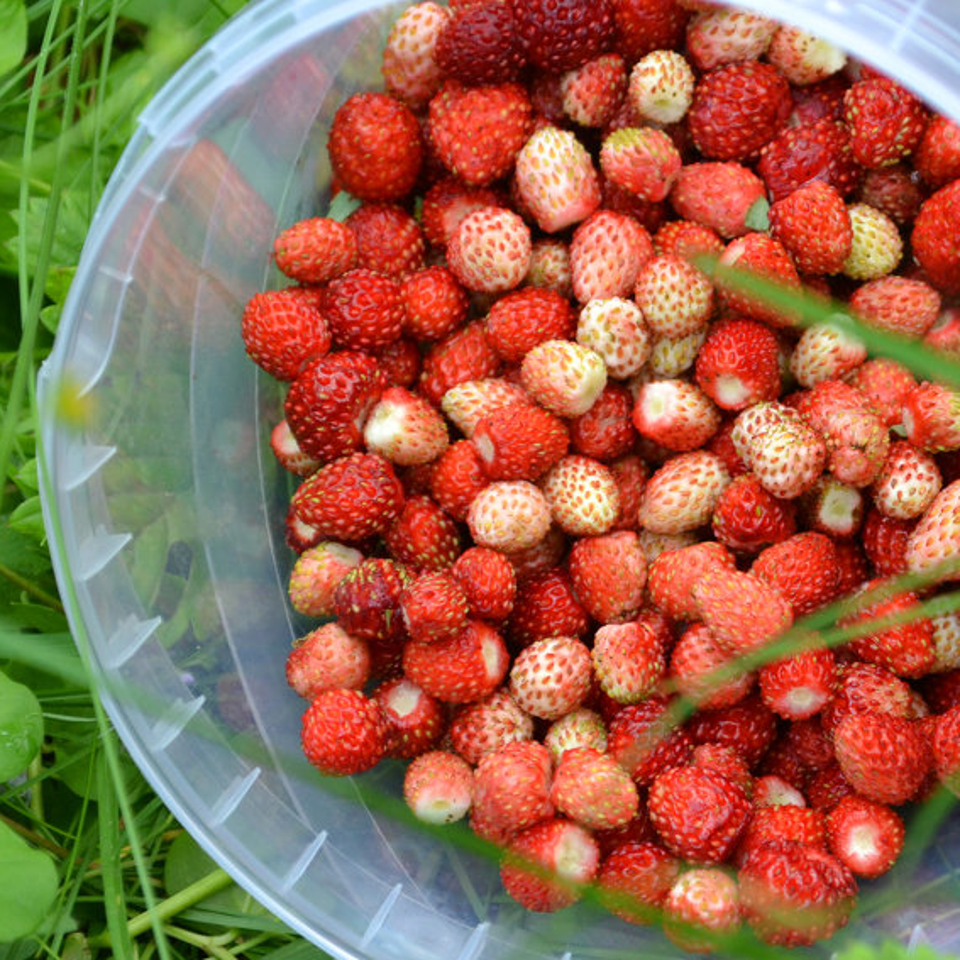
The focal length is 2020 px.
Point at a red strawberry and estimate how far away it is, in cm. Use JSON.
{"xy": [794, 894], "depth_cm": 23.2}
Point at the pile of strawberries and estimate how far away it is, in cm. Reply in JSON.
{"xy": [673, 454], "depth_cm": 26.9}
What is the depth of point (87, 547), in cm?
23.7
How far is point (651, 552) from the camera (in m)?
0.26
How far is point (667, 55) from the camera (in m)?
0.26
